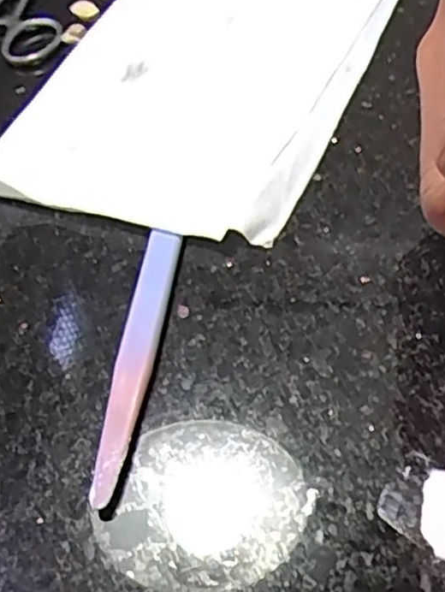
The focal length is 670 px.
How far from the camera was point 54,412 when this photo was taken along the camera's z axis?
163mm

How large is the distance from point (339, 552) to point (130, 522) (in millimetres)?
45

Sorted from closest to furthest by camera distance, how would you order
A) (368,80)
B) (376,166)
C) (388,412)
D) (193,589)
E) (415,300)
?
(193,589), (388,412), (415,300), (376,166), (368,80)

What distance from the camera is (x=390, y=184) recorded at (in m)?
0.201

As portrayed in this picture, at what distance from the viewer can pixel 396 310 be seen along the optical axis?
17.1 centimetres

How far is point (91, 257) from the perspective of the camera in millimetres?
196

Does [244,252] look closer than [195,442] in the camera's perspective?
No

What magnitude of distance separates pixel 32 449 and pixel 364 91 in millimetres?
159

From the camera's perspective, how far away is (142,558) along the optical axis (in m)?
0.136

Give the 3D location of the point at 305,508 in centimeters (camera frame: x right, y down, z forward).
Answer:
(1.8, 4.5, 13.9)

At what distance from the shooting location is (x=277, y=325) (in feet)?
0.564

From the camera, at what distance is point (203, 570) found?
0.133 meters

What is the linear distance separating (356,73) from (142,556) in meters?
0.277

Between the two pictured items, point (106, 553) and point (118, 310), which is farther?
point (118, 310)

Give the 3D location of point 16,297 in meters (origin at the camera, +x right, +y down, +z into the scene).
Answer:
(-0.058, 0.001, 0.190)

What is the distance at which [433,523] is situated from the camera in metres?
0.133

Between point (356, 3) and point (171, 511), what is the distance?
26.7 centimetres

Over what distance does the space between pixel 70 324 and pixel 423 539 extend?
0.104 meters

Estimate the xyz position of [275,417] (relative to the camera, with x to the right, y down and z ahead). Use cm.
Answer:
(1.2, 2.9, 15.4)

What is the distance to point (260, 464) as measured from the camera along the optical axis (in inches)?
5.77

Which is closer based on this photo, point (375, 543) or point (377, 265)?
point (375, 543)

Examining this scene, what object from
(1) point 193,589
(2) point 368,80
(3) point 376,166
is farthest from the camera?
(2) point 368,80

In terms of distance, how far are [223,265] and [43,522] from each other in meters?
0.083
